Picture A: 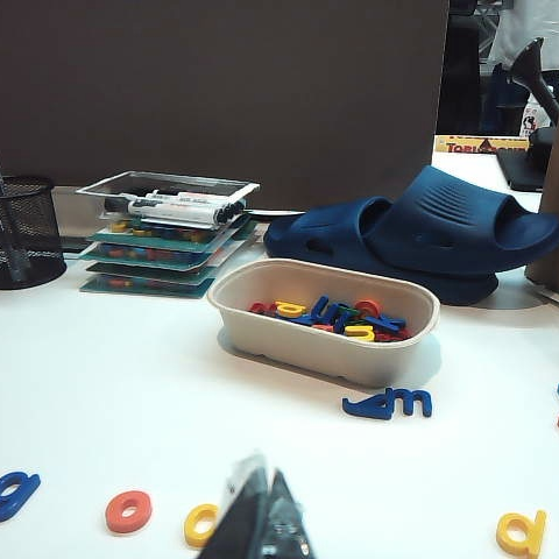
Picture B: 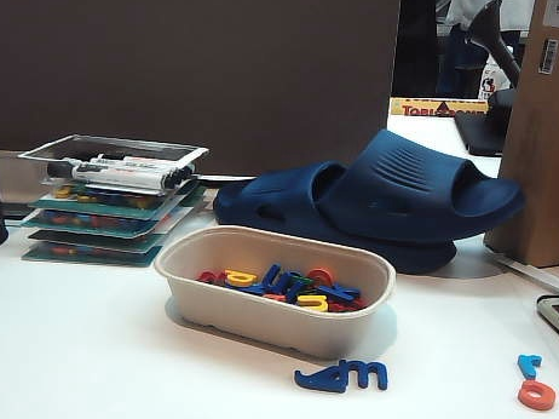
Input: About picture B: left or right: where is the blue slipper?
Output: Right.
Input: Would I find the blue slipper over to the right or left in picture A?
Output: Right.
